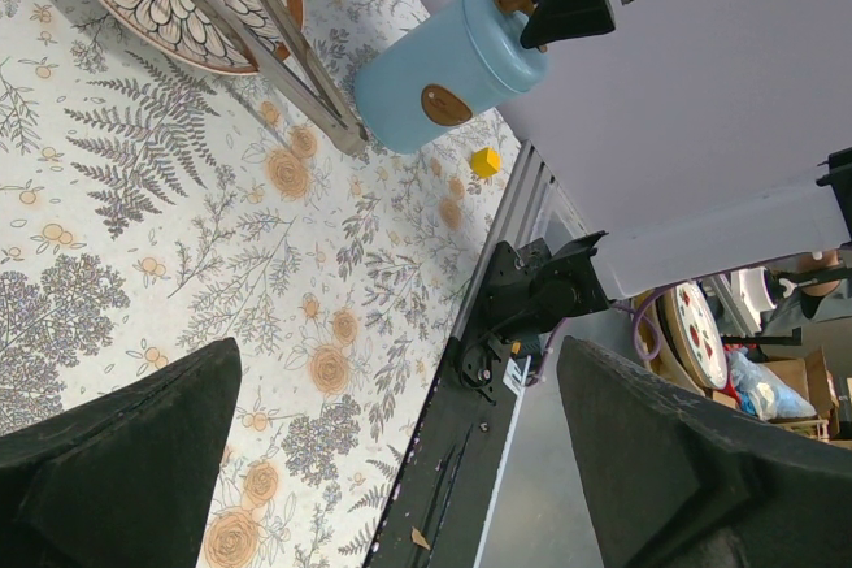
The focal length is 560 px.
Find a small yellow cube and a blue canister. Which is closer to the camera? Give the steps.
Small yellow cube: pixel (485, 159), depth ~ 69.3 cm
Blue canister: pixel (457, 66), depth ~ 49.5 cm
Comparison: 49.5 < 69.3
Closer to the camera: blue canister
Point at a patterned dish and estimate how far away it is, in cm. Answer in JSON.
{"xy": [186, 27], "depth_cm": 43.5}
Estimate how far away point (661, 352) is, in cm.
88.4
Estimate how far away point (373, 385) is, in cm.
49.7
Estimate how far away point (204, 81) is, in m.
0.445
